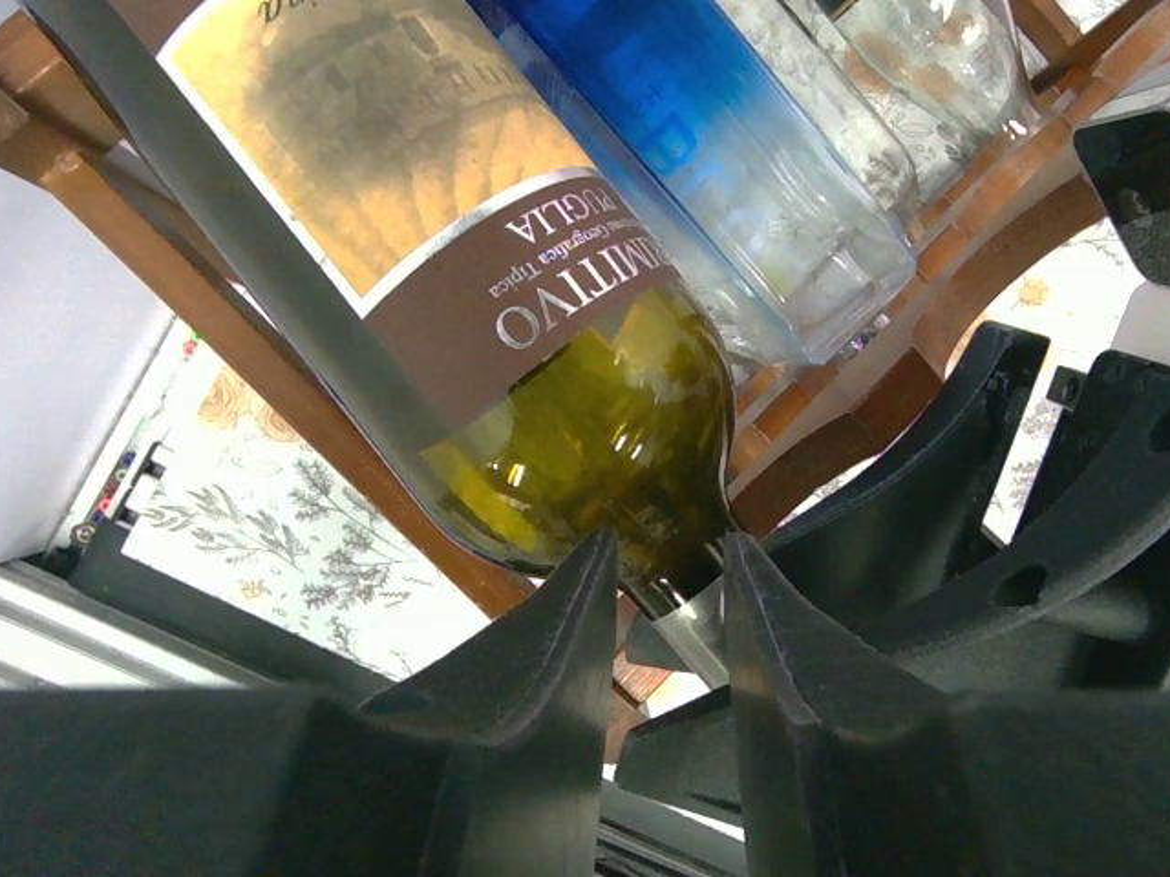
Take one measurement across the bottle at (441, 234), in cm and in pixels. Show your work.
Physical size ~ 6.6 cm
Endpoints: (297, 347), (568, 136)
Size in pixels = sqrt((568 - 297)**2 + (347 - 136)**2) = 343 px
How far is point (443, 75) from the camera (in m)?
0.141
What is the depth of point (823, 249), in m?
0.304
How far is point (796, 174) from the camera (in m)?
0.299
